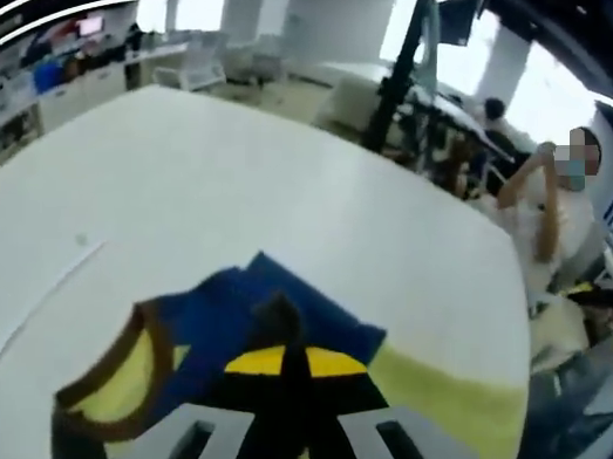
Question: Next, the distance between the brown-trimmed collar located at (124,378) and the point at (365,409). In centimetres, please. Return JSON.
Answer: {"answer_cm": 18.7}

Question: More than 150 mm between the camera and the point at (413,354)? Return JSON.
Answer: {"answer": true}

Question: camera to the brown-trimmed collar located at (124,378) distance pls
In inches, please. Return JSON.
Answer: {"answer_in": 5.1}

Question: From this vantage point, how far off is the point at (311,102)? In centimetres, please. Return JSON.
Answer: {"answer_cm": 314.3}

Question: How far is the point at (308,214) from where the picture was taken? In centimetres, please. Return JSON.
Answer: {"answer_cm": 31.8}

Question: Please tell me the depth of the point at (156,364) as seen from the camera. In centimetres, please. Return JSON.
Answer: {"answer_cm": 14.9}

